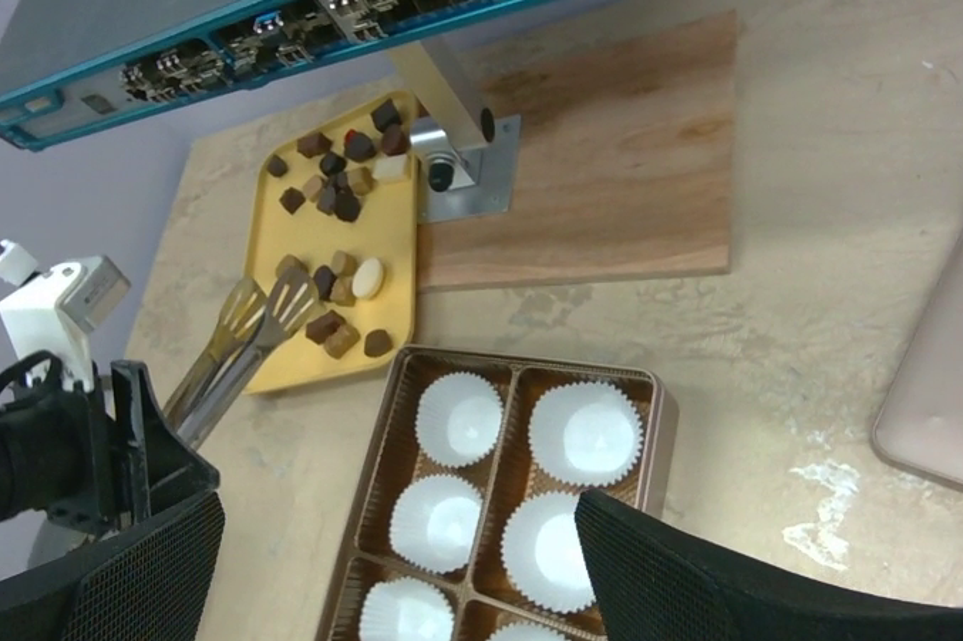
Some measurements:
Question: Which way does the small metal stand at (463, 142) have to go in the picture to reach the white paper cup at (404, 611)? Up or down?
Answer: down

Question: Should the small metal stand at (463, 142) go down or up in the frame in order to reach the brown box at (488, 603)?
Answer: down

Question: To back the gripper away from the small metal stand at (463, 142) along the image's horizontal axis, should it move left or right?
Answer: left

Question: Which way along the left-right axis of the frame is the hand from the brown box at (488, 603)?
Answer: left

